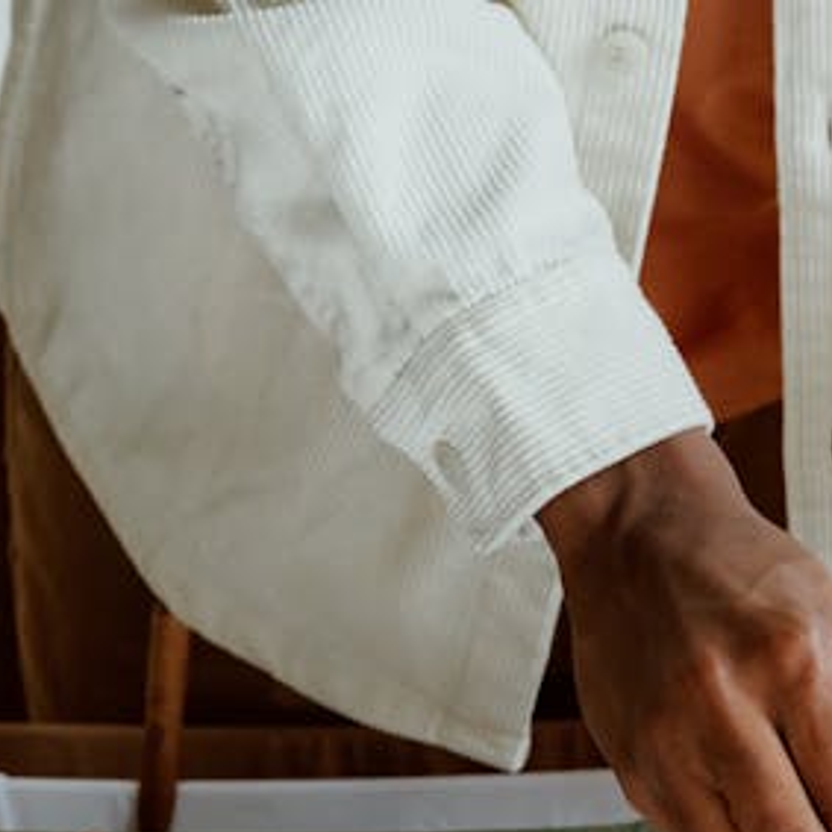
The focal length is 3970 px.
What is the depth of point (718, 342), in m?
1.58
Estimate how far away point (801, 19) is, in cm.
142.7
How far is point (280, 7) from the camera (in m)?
1.26
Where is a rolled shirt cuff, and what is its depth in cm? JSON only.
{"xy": [539, 395], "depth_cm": 121.6}
